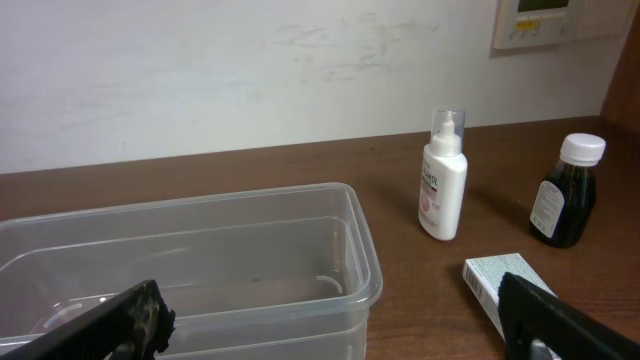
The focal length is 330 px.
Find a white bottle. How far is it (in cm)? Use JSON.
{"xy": [443, 158], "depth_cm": 31.5}
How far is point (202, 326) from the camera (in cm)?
18.4
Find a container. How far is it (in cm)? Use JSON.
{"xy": [258, 259], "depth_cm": 31.1}
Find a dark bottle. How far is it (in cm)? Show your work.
Location: (565, 199)
Opposite edges: (551, 245), (586, 134)
Span in the image = √((586 − 551)² + (245 − 134)²) = 116 px
Real span ≈ 11.6 cm
Distance = focal length × real span / span in the image = 330 × 11.6 / 116 = 33.0 cm
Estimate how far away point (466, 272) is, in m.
0.29
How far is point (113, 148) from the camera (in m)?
0.62
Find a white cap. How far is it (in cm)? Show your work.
Location: (583, 145)
Opposite edges: (578, 165), (586, 134)
Span in the image = √((586 − 578)² + (165 − 134)²) = 32 px
Real span ≈ 3.0 cm
Distance = focal length × real span / span in the image = 330 × 3.0 / 32 = 30.9 cm
